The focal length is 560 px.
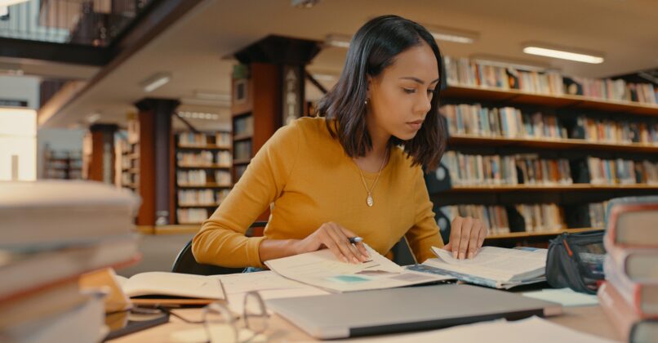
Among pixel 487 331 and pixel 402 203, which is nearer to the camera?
pixel 487 331

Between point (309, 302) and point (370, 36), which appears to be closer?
point (309, 302)

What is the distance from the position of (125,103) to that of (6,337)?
11.3 meters

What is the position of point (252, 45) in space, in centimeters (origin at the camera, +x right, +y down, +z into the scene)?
(-91, -150, 671)

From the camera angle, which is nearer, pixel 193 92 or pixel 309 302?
pixel 309 302

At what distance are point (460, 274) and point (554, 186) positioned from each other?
14.7 feet

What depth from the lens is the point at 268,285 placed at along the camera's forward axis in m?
1.03

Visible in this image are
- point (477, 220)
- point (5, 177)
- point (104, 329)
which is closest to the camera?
point (104, 329)

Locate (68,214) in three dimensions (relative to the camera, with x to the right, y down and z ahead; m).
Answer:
(-0.22, 0.04, 0.47)

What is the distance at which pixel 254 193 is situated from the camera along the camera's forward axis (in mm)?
1524

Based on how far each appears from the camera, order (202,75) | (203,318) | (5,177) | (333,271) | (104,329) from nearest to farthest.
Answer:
(104,329) → (203,318) → (333,271) → (5,177) → (202,75)

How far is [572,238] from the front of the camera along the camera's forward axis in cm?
100

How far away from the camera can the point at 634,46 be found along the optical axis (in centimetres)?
692

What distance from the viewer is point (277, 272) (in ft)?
3.75

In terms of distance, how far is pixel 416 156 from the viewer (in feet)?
5.74

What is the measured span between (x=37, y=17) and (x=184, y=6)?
4064 millimetres

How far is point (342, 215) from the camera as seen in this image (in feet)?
5.11

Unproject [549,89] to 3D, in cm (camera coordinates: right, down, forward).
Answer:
(202, -75, 517)

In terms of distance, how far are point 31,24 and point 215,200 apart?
4.62 m

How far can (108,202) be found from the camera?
514mm

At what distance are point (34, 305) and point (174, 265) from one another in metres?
1.12

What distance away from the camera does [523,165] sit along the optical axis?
5070 mm

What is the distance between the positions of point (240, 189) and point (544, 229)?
4324mm
